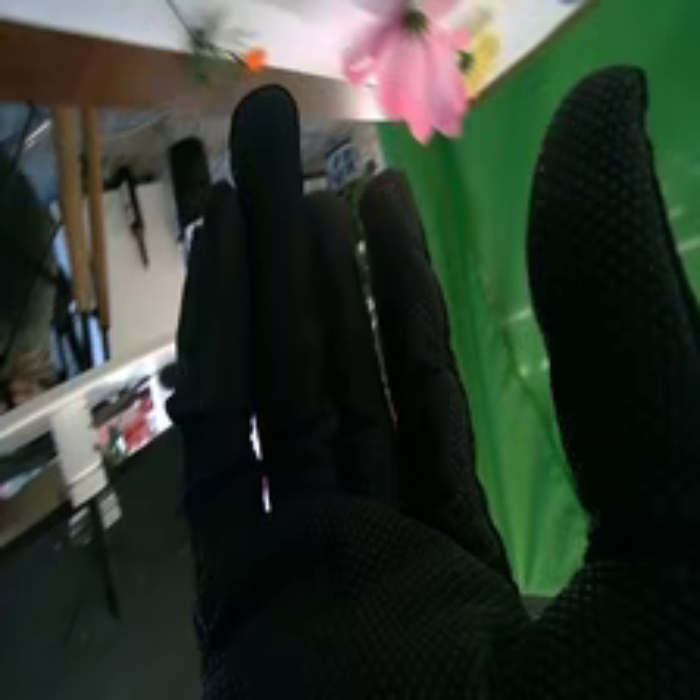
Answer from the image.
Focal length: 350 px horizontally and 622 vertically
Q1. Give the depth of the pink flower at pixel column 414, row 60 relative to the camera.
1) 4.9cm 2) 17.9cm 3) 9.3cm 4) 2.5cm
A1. 2

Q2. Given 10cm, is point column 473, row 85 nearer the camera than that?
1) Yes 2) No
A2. 2

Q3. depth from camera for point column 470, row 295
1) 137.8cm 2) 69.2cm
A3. 1

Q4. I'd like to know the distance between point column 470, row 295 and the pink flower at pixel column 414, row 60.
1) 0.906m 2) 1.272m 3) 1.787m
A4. 2

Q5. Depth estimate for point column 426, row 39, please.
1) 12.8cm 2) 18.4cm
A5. 2

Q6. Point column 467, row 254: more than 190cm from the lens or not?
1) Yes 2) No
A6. 2

